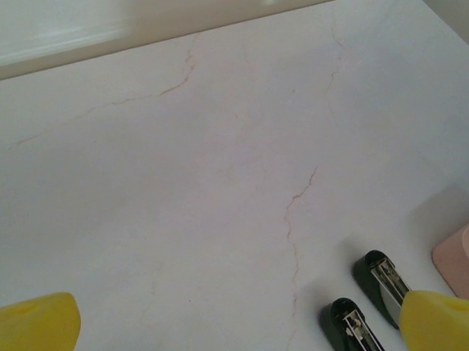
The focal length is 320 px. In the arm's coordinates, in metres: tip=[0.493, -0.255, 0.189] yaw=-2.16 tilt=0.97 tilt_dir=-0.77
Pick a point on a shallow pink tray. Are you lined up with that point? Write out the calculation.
Shallow pink tray: at (465, 258)
Spot straight below the gripper: (183, 342)
Offset right in the picture ≈ 0.237 m
Offset up in the picture ≈ 0.066 m
Picture right, in the arm's axes = (cos(yaw), sin(yaw)) = (cos(-2.16), sin(-2.16)) = (-0.556, -0.831)
Picture up, in the arm's axes = (-sin(yaw), cos(yaw)) = (0.831, -0.556)
Move = offset right × picture right + offset up × picture up = 0.237 × (-0.556, -0.831) + 0.066 × (0.831, -0.556) = (-0.077, -0.234) m
Target = tip + move = (0.493, -0.255) + (-0.077, -0.234) = (0.416, -0.489) m
Distance to move = √((-0.077)² + (-0.234)²) = 0.246 m
Lined up (within 0.02 m)? 0.246 ≥ 0.02, so no
